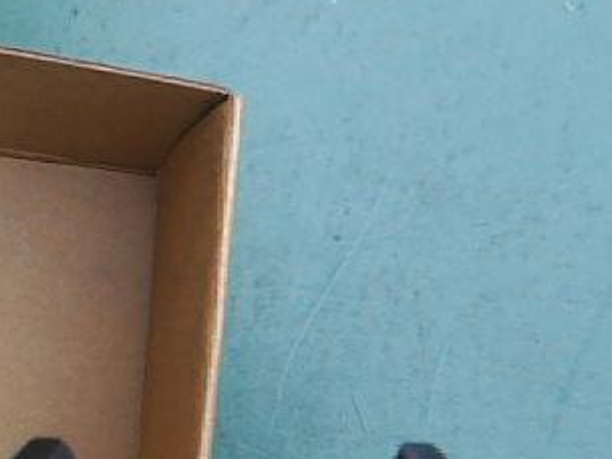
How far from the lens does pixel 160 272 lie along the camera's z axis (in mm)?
293

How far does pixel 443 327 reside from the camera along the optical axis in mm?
324

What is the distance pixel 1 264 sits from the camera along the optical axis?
0.977ft

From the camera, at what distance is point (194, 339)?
24.4cm

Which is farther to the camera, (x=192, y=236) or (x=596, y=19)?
(x=596, y=19)

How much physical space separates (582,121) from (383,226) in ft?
0.252

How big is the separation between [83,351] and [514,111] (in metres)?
0.161

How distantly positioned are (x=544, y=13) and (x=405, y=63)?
0.168ft

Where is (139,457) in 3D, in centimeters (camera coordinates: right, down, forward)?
(-5.0, 6.8, 29.3)

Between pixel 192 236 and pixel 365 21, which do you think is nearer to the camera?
pixel 192 236

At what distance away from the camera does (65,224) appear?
11.93 inches

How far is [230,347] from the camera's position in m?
0.311

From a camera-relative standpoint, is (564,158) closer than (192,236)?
No

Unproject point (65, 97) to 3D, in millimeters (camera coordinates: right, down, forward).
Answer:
(-61, -33, 248)

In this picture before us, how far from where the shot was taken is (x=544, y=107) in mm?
341

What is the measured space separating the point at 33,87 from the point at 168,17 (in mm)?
88

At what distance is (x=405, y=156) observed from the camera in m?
0.330

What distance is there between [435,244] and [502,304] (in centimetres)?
2.9

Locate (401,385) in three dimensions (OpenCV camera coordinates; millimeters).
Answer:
(30, 50, 319)

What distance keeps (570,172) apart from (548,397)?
0.075 m

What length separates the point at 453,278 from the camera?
12.87 inches
